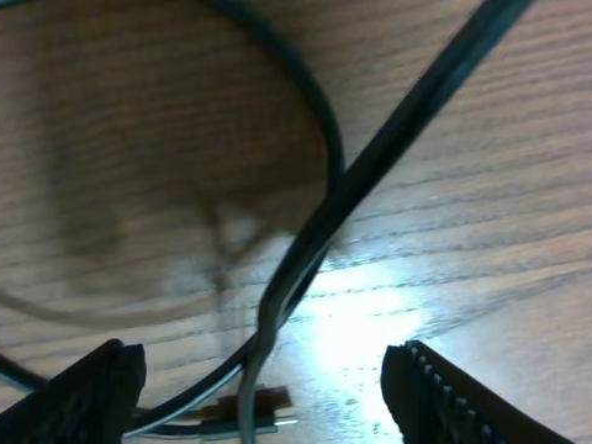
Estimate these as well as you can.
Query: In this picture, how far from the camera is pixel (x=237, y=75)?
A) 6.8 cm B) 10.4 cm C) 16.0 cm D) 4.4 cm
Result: B)
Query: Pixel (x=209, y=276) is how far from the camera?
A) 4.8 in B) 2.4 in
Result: A)
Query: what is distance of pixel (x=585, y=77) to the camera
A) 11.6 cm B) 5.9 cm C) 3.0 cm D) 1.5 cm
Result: A)
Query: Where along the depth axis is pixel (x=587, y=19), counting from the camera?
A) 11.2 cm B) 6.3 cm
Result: A)
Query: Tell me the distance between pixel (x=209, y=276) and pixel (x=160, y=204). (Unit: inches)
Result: 1.0 in
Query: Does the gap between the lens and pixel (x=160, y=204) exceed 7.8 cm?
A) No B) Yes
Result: B)
